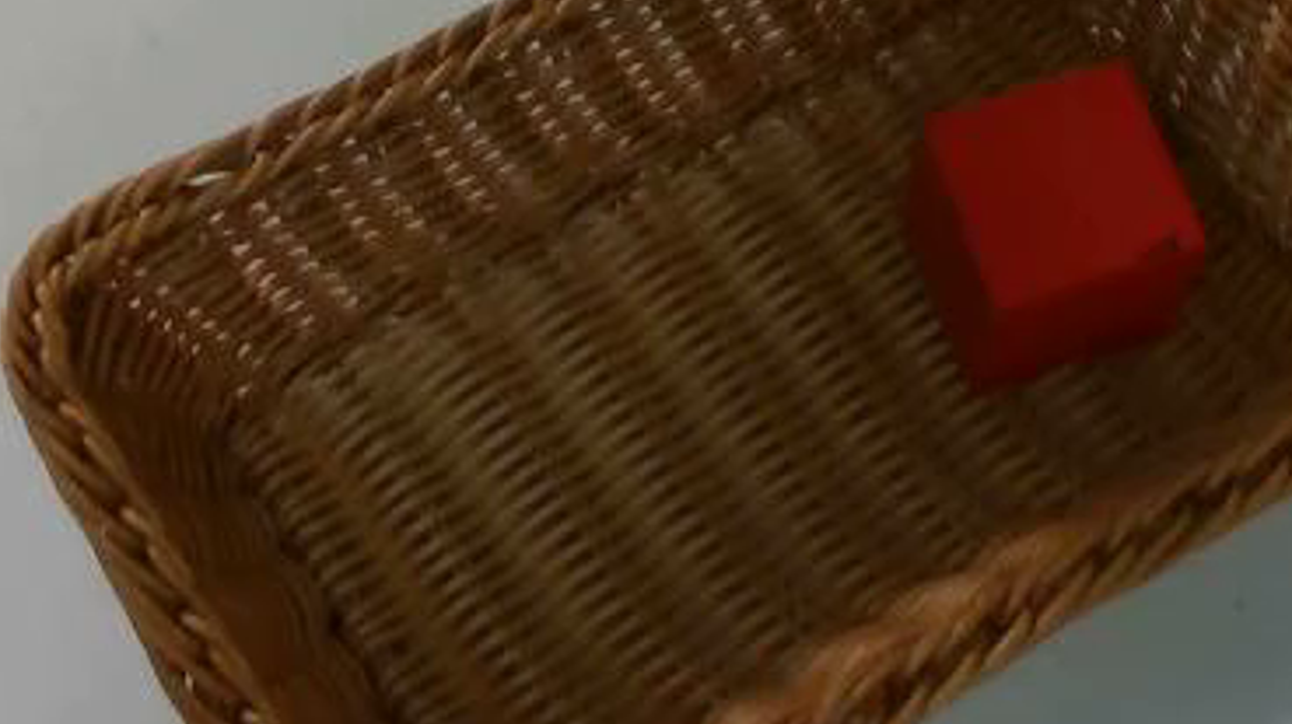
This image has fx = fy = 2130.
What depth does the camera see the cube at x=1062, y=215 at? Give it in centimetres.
46.8

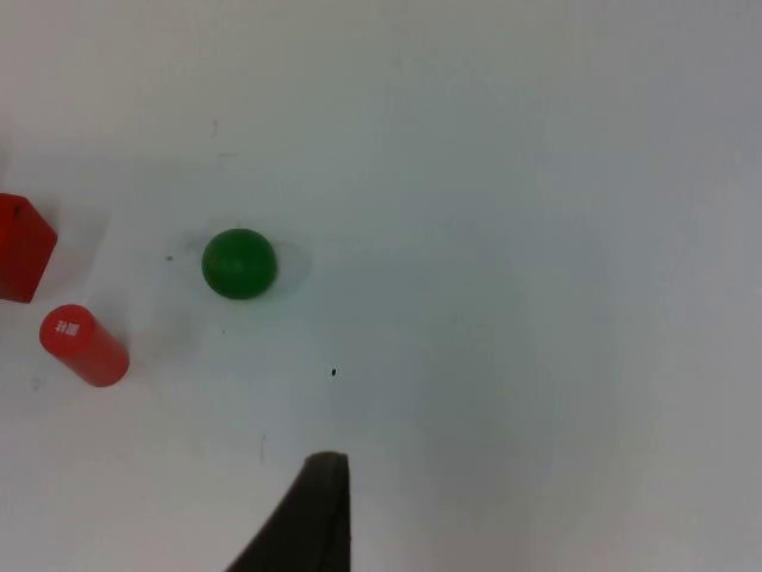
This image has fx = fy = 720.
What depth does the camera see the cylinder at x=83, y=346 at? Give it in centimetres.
38.4

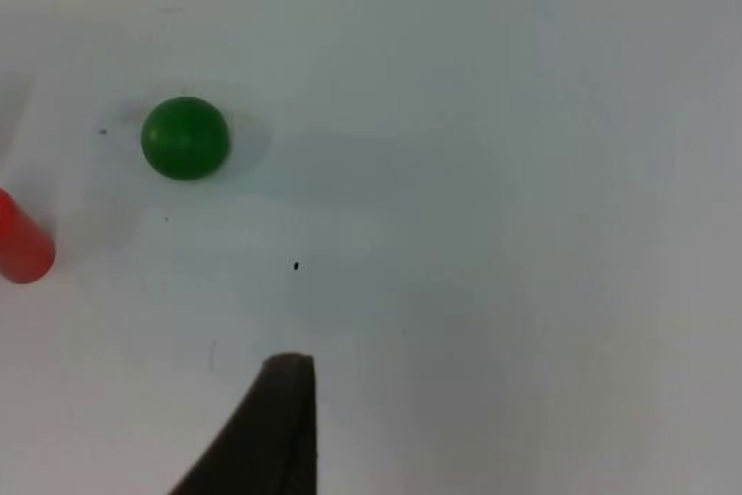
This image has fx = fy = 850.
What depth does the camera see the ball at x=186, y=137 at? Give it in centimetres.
43.2

